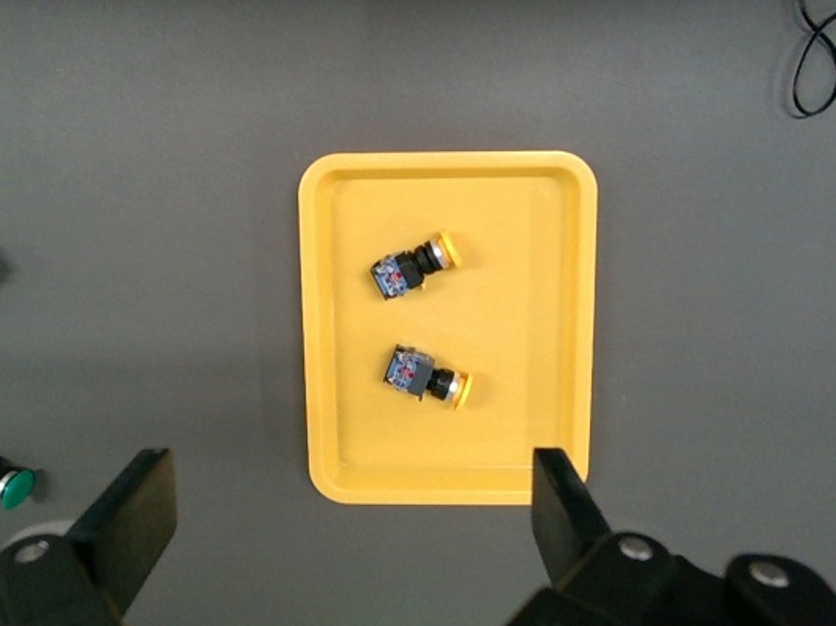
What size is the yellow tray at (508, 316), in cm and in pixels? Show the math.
True span: about 33.3 cm
Edges: (447, 153), (447, 503)
Apparent span = 503 - 153 = 350 px
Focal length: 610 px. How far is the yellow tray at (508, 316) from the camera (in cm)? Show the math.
Distance = focal length * true span / apparent span = 610 * 33.3 / 350 = 58.0 cm
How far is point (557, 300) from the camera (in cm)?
57.9
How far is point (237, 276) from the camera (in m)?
0.596
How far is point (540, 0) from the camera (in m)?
0.547
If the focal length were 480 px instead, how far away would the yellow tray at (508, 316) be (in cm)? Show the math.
Distance = focal length * true span / apparent span = 480 * 33.3 / 350 = 45.7 cm
